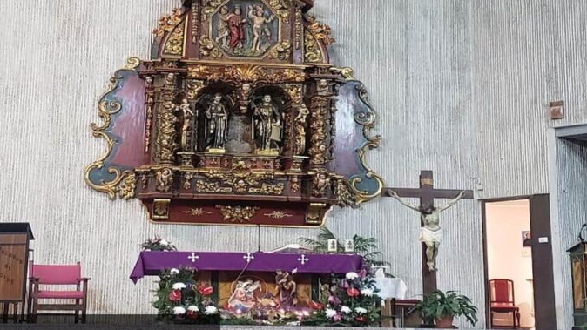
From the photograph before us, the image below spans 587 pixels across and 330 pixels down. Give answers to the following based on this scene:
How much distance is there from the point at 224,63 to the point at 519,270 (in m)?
6.97

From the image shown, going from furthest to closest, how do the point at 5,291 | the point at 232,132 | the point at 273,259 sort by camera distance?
the point at 232,132, the point at 273,259, the point at 5,291

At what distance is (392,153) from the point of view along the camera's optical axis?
573 inches

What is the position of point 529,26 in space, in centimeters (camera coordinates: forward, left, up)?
(1416, -370, 217)

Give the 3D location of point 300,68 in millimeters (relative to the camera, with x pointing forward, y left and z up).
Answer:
(13683, -113, 1478)

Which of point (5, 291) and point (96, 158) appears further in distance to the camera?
point (96, 158)

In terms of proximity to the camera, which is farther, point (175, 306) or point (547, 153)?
point (547, 153)

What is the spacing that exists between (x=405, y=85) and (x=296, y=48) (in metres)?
2.07

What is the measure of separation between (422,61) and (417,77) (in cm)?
30

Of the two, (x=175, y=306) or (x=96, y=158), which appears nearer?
(x=175, y=306)

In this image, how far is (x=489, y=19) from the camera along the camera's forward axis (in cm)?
1485

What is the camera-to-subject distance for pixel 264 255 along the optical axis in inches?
464

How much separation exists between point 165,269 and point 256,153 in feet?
10.7

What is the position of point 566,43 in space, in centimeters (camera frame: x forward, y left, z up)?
(1363, -410, 182)

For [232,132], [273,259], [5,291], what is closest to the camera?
[5,291]

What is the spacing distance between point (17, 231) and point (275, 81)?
5044mm

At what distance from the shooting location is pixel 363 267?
40.3ft

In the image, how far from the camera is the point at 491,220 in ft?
53.6

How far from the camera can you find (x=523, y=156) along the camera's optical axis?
46.3 feet

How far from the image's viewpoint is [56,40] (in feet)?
45.5

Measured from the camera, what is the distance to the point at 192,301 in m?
10.2

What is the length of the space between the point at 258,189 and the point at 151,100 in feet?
7.05

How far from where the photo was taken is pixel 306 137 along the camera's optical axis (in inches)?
545
